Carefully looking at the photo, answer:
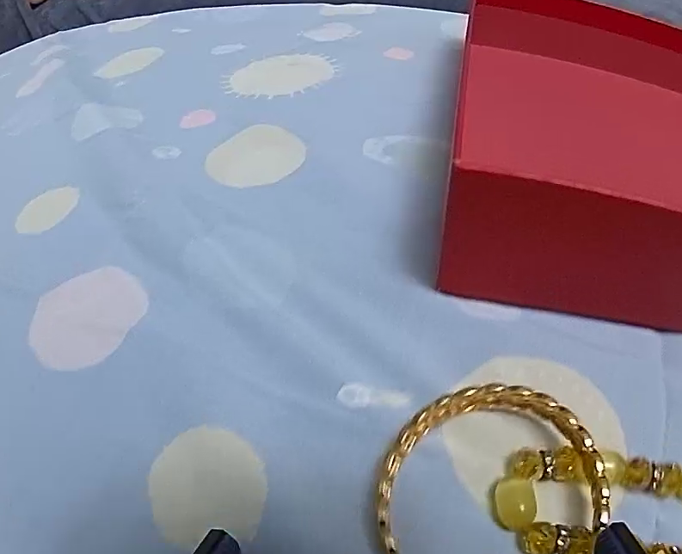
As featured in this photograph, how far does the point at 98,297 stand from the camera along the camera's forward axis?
174mm

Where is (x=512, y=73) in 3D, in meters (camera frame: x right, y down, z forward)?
(0.097, -0.126, 0.291)

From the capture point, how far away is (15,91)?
0.345m

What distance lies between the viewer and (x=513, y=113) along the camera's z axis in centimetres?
25.4

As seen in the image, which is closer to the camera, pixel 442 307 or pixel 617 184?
pixel 442 307

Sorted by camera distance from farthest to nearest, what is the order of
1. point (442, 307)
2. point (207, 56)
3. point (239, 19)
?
1. point (239, 19)
2. point (207, 56)
3. point (442, 307)

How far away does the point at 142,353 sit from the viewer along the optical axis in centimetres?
15.5

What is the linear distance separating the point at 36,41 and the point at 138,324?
47.2 cm

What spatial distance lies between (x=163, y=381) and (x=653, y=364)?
5.89 inches

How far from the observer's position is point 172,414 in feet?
0.456

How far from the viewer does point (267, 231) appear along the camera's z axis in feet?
0.628

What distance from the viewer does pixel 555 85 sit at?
11.17 inches

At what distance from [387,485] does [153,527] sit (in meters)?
0.060

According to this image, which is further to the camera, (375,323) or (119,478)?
(375,323)

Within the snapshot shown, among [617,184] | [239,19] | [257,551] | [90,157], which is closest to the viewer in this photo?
[257,551]

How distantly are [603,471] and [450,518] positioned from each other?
0.042m

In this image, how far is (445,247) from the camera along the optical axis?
15.0cm

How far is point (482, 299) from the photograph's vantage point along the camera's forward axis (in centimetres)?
16.3

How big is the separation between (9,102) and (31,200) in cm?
17.5

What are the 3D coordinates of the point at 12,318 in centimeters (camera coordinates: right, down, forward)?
(-12.3, 0.9, 17.1)

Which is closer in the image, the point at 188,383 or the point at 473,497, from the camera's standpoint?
the point at 473,497

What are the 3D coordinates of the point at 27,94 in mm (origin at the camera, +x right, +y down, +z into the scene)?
(-237, -148, 333)

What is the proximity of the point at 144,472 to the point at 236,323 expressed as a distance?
0.054 metres
